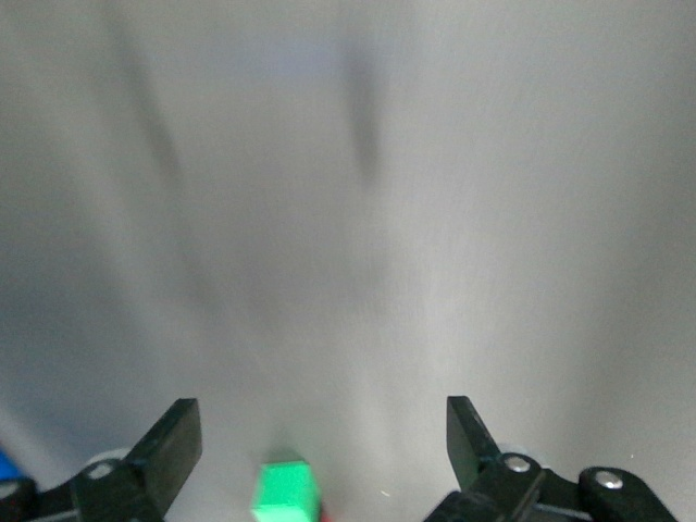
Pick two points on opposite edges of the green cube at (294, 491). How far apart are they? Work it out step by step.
Physical size ≈ 5.0 cm
Edge pixels: (256, 491), (319, 491)
Size in pixels = 319 − 256 = 63 px
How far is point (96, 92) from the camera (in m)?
0.188
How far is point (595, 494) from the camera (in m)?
0.092
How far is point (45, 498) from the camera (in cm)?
10.3
